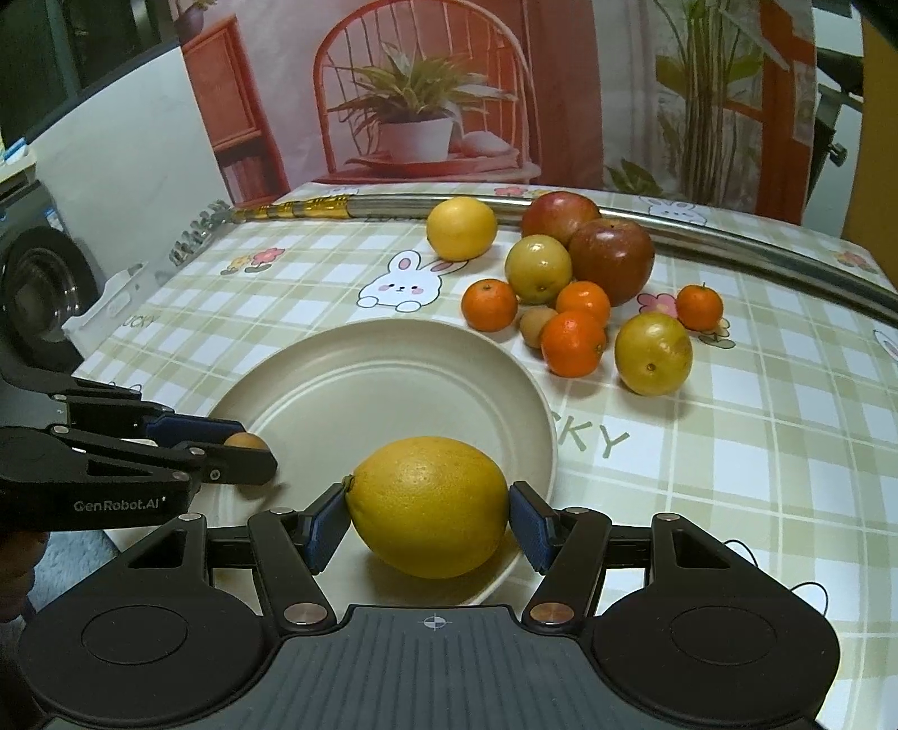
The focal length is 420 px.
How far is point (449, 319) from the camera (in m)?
0.300
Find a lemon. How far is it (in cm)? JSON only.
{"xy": [430, 506], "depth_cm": 12.2}
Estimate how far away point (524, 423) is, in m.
0.201
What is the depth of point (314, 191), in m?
0.625
